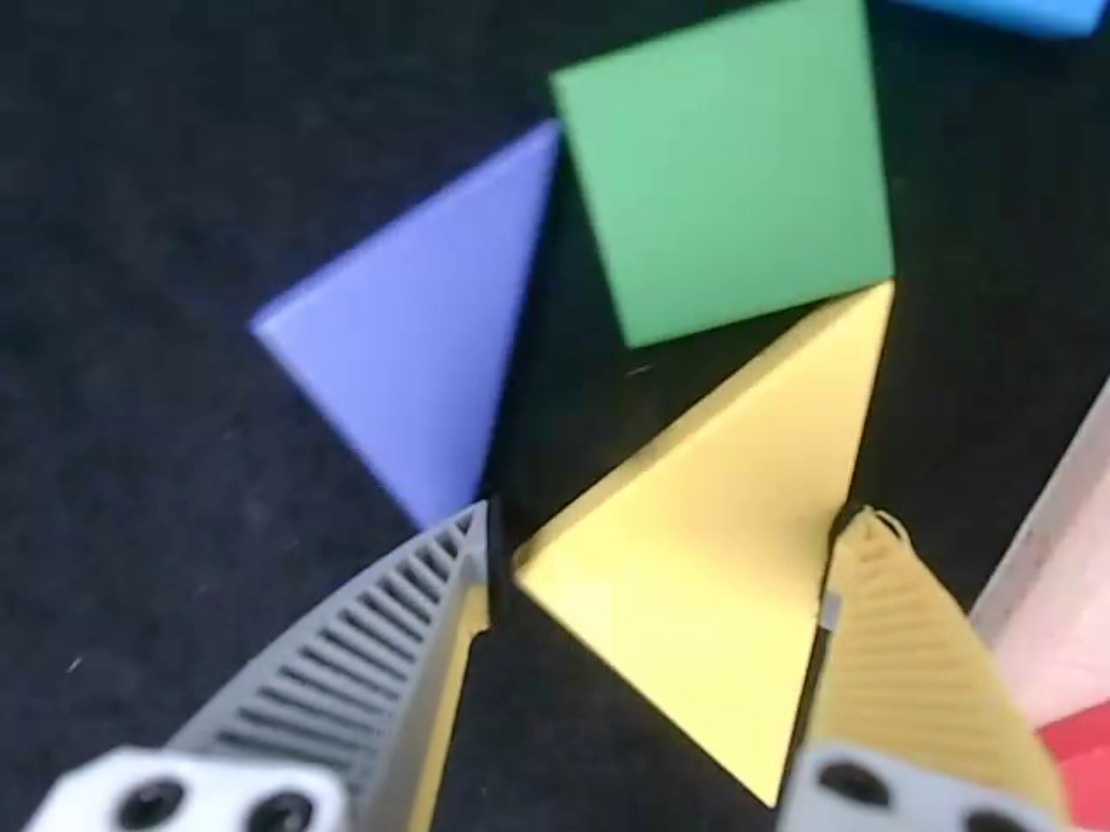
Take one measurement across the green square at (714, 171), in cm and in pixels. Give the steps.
Actual span ≈ 3.5 cm
Opposite edges: (587, 208), (877, 126)
Span in pixels = √((877 − 587)² + (208 − 126)²) = 301 px
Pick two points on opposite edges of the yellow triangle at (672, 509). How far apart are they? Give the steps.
Actual span ≈ 3.7 cm
Opposite edges: (588, 490), (827, 545)
Span in pixels = √((827 − 588)² + (545 − 490)²) = 245 px
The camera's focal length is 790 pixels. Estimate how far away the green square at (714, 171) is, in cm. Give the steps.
Depth = focal length × actual span ÷ span in pixels = 790 × 3.5 ÷ 301 = 9.2 cm
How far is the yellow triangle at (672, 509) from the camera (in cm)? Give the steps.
Depth = focal length × actual span ÷ span in pixels = 790 × 3.7 ÷ 245 = 11.9 cm
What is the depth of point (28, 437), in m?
0.118
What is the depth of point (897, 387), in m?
0.114
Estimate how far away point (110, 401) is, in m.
0.115
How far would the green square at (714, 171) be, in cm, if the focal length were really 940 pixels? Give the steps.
Depth = focal length × actual span ÷ span in pixels = 940 × 3.5 ÷ 301 = 10.9 cm
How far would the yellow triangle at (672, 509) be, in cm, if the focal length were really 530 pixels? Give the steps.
Depth = focal length × actual span ÷ span in pixels = 530 × 3.7 ÷ 245 = 8.0 cm
